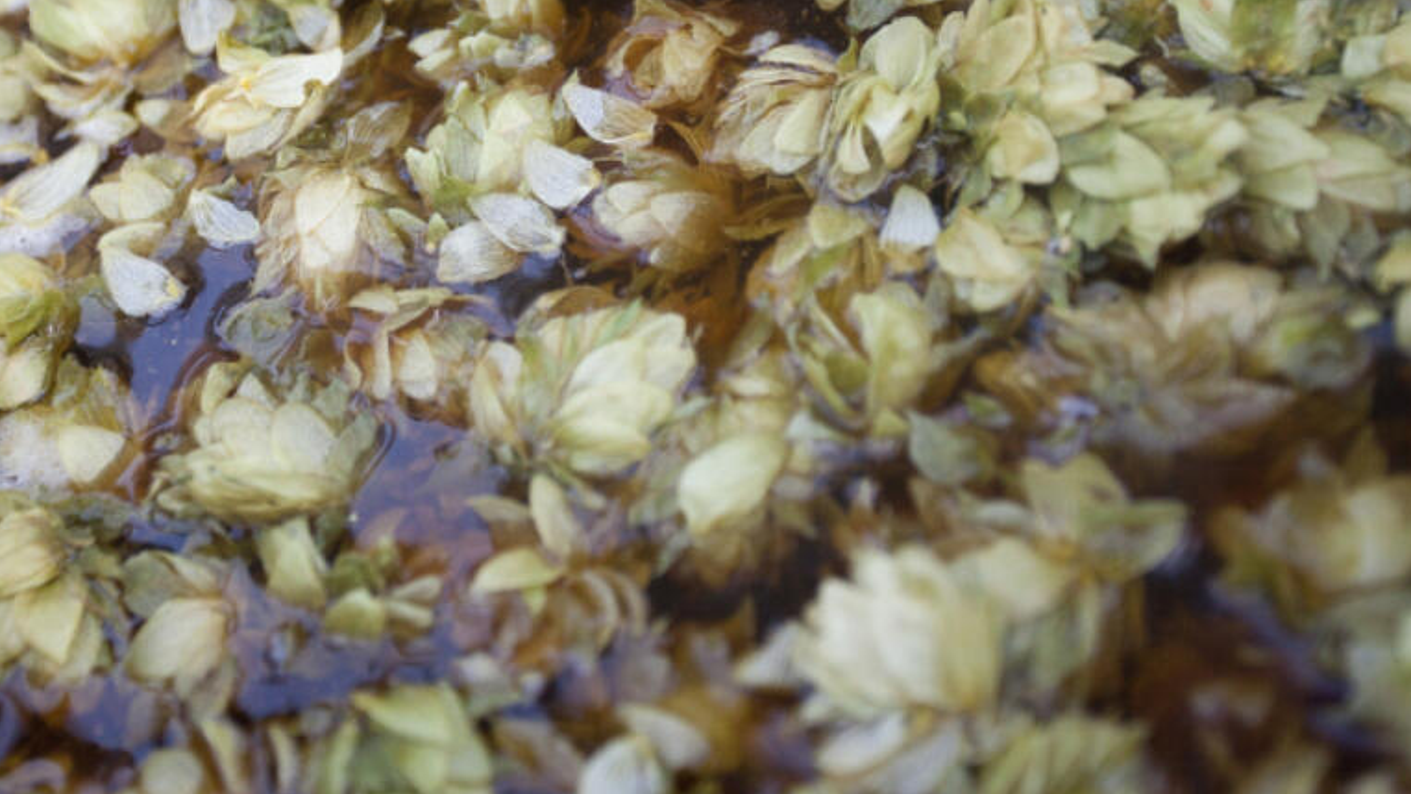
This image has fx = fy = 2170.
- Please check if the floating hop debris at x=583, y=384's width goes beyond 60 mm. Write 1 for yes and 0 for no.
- 0
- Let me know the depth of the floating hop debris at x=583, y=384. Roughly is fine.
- It's 30 cm away.
